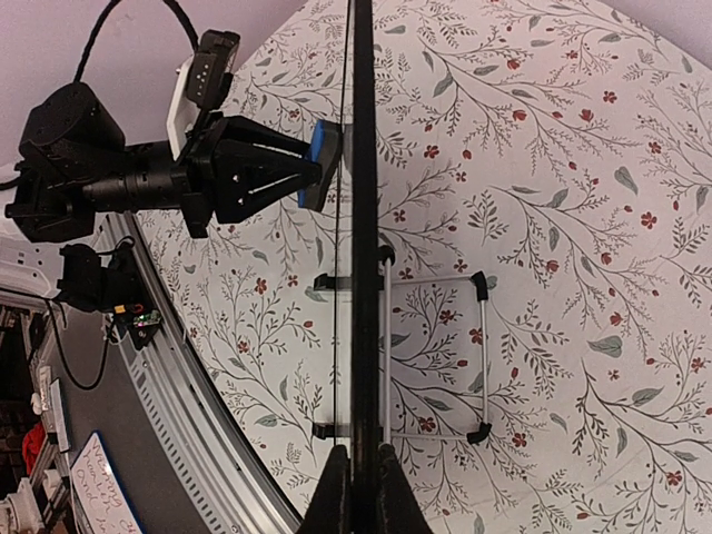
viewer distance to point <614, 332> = 11.0 inches.
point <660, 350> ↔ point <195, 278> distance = 21.7 inches.
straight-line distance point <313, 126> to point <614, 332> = 16.4 inches.
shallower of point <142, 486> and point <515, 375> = Point <515, 375>.
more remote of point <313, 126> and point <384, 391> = Point <313, 126>.
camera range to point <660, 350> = 10.1 inches.
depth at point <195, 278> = 19.5 inches.
